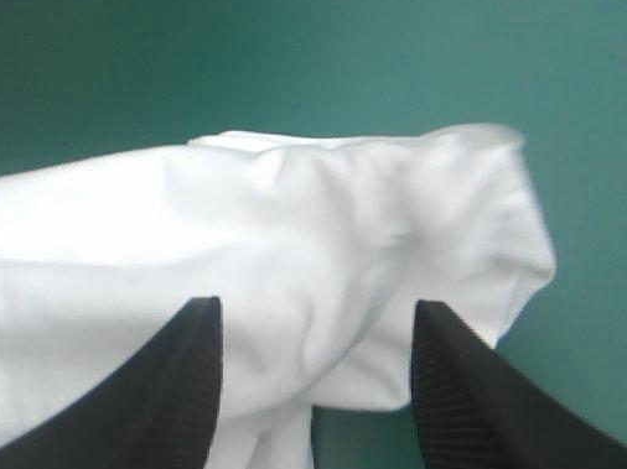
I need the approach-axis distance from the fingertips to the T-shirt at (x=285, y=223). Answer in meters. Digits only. 0.071
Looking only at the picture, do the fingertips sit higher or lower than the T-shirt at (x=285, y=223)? lower
